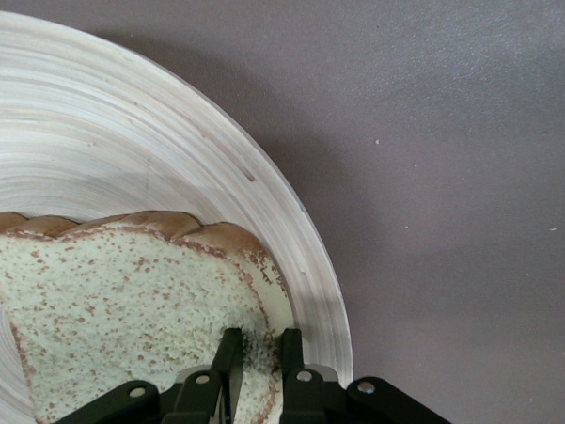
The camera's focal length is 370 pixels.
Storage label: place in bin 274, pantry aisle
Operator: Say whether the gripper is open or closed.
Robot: The gripper is open, with a gap between its two black fingers.
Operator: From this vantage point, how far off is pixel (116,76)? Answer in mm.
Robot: 132 mm
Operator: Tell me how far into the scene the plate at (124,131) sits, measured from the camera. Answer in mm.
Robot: 146 mm
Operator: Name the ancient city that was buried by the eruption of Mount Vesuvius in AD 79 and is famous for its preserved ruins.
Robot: Pompeii
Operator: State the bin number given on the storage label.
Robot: Bin 274
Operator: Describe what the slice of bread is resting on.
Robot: The slice of bread is on a round, whitish plate with a swirled pattern.
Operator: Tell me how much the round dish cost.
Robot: I can't tell its price from the photo.
